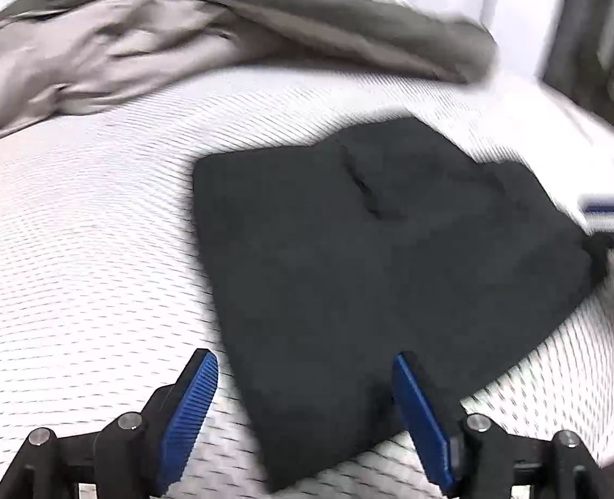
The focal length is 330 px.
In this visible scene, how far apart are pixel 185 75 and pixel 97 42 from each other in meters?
0.198

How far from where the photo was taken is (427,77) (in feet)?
1.920

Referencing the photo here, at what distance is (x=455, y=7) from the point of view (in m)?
1.564

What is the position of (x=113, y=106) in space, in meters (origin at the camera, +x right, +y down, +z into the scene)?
(-0.336, -0.258, 0.474)

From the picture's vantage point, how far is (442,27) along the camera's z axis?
1.735 ft

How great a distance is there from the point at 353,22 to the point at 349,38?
3.3 cm

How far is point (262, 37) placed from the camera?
0.562 meters

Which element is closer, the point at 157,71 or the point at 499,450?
the point at 499,450

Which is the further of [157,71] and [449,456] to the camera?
[157,71]

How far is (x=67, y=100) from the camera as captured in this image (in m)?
0.446

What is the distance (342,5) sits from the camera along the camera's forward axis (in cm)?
48.1

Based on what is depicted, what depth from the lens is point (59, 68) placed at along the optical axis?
0.414 m

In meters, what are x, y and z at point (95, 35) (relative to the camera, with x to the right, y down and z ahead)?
(-0.392, -0.414, 0.434)

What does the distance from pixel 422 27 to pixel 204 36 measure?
41.5 cm

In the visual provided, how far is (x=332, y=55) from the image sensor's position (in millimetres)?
583

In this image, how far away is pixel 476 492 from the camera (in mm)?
42

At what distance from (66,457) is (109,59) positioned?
25.18 inches

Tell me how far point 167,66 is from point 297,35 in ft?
0.803

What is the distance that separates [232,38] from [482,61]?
516mm

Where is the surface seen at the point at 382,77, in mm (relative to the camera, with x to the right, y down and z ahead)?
(151, -347, 589)
